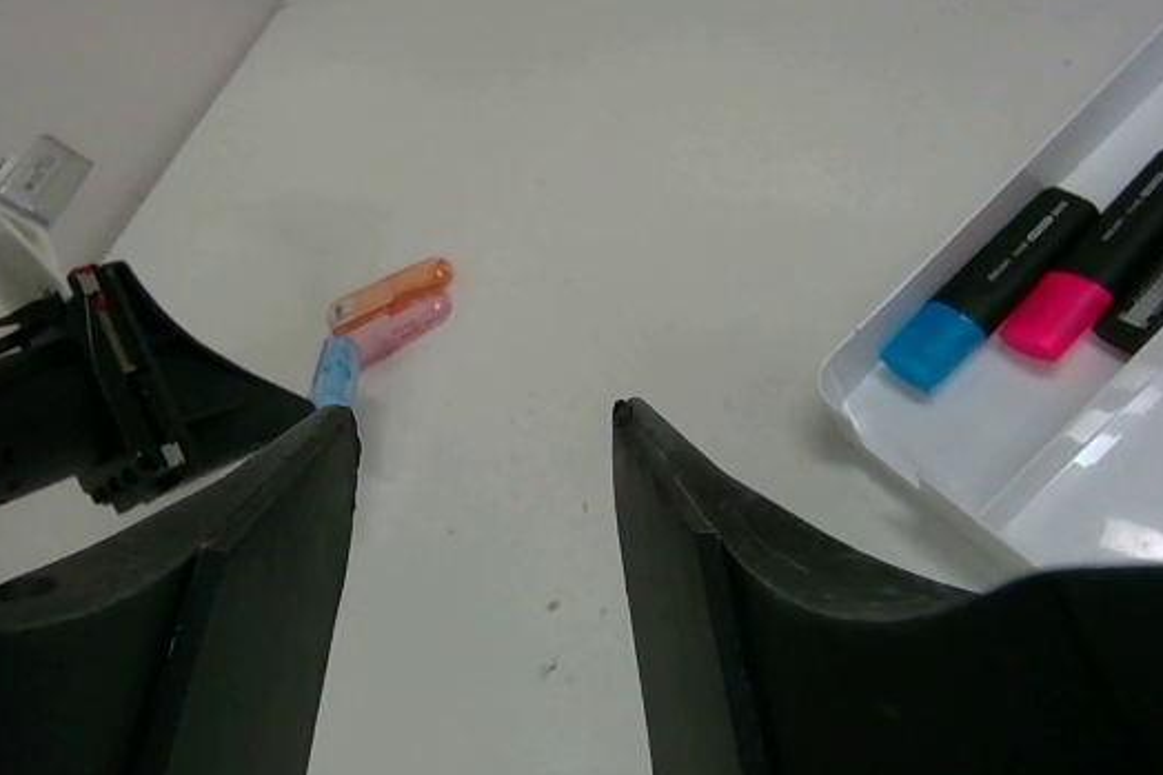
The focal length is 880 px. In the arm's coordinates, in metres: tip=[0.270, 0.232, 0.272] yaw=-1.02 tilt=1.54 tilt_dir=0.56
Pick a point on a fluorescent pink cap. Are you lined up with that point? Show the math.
Fluorescent pink cap: at (1066, 305)
Spot straight below the gripper: (818, 720)
Offset right in the picture ≈ 0.129 m
Offset up in the picture ≈ 0.127 m
Picture right, in the arm's axes = (cos(yaw), sin(yaw)) = (cos(-1.02), sin(-1.02)) = (0.523, -0.852)
Picture up, in the arm's axes = (-sin(yaw), cos(yaw)) = (0.852, 0.523)
Move = offset right × picture right + offset up × picture up = 0.129 × (0.523, -0.852) + 0.127 × (0.852, 0.523) = (0.176, -0.043) m
Goal = tip + move = (0.270, 0.232) + (0.176, -0.043) = (0.446, 0.189) m
Distance to move = √(0.176² + (-0.043)²) = 0.181 m
Lined up (within 0.02 m)? 0.181 ≥ 0.02, so no
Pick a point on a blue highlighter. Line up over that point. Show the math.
Blue highlighter: at (946, 331)
Spot straight below the gripper: (818, 720)
Offset right in the picture ≈ 0.085 m
Offset up in the picture ≈ 0.131 m
Picture right, in the arm's axes = (cos(yaw), sin(yaw)) = (cos(-1.02), sin(-1.02)) = (0.523, -0.852)
Picture up, in the arm's axes = (-sin(yaw), cos(yaw)) = (0.852, 0.523)
Move = offset right × picture right + offset up × picture up = 0.085 × (0.523, -0.852) + 0.131 × (0.852, 0.523) = (0.156, -0.004) m
Goal = tip + move = (0.270, 0.232) + (0.156, -0.004) = (0.426, 0.228) m
Distance to move = √(0.156² + (-0.004)²) = 0.156 m
Lined up before the move (within 0.02 m)? 0.156 ≥ 0.02, so no
